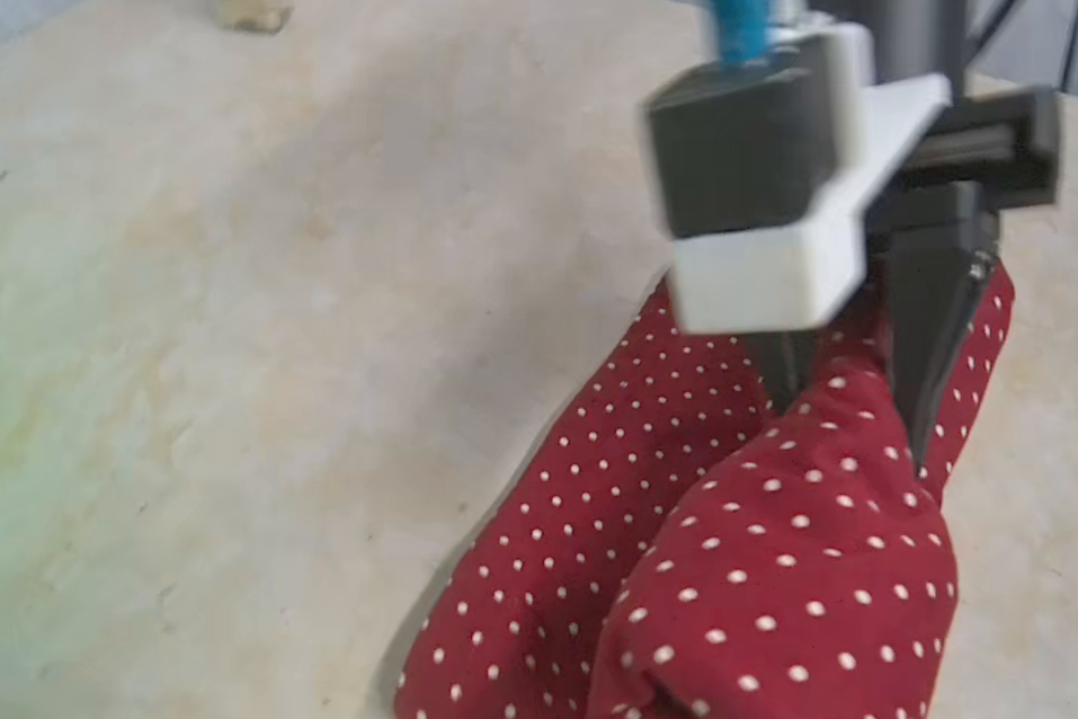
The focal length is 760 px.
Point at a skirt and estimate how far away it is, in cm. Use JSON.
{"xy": [769, 583], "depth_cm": 16.2}
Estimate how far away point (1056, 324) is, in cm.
36.4
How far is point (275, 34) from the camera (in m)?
0.477
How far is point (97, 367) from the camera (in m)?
0.296
